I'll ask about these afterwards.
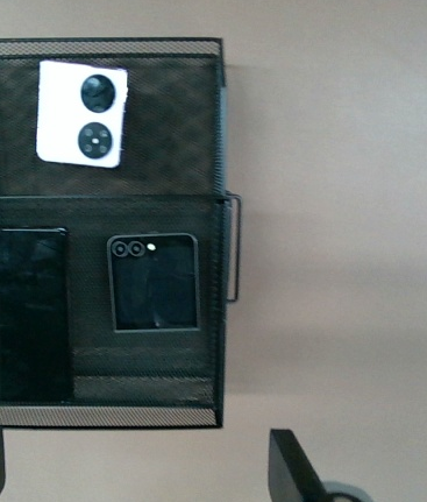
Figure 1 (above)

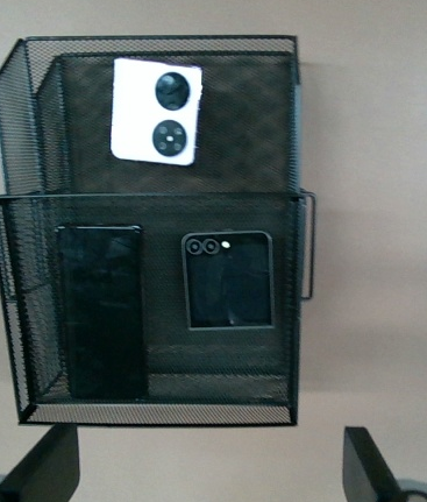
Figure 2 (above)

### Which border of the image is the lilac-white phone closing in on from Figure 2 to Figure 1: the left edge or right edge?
left edge

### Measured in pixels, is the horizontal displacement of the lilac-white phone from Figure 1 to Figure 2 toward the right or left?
right

